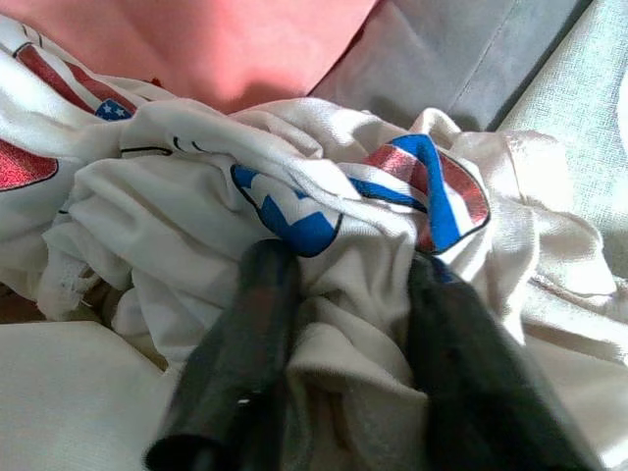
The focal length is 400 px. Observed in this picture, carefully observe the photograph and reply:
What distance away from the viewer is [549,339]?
10.3 cm

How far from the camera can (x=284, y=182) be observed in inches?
3.23

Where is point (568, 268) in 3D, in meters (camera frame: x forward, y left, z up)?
(0.110, -0.072, -0.011)

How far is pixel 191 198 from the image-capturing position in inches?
3.59

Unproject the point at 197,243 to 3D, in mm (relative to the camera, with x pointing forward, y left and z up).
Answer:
(95, 27, -4)

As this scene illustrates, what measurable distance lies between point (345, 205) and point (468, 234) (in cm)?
3.2

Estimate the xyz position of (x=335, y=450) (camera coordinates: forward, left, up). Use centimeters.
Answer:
(7.1, -0.4, -4.0)

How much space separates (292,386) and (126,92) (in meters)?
0.11

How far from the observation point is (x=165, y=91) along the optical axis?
0.14 m

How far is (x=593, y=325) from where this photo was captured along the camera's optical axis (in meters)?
0.10

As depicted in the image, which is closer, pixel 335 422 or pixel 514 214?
pixel 335 422

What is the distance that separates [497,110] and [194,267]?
10.7 centimetres

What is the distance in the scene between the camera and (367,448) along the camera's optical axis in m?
0.07

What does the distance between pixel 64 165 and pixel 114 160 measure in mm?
15

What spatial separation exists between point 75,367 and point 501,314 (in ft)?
0.34

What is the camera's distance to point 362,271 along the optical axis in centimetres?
8.2

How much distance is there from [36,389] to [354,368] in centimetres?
7.5

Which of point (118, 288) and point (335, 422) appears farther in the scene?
point (118, 288)

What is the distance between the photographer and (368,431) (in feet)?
0.22

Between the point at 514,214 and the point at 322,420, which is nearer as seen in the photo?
the point at 322,420

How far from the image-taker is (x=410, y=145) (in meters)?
0.09
